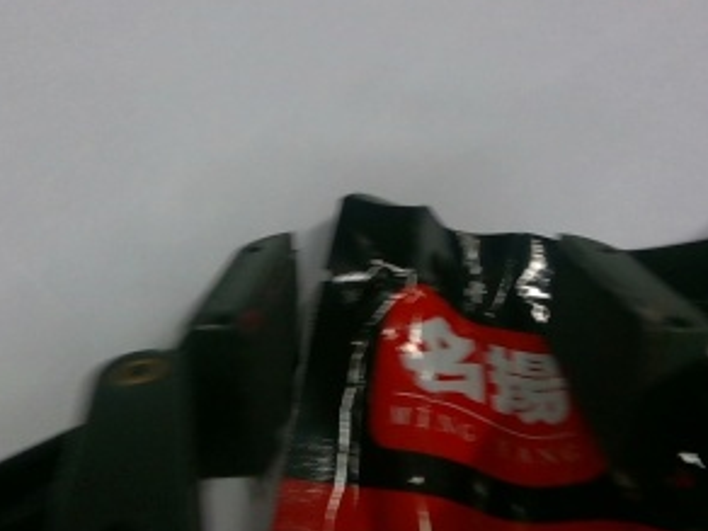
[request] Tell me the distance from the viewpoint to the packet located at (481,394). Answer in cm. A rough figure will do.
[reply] The packet located at (481,394) sits about 8 cm away.
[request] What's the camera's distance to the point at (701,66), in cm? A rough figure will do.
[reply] 14 cm or so.
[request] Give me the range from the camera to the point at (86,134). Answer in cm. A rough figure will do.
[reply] Roughly 13 cm from the viewpoint.
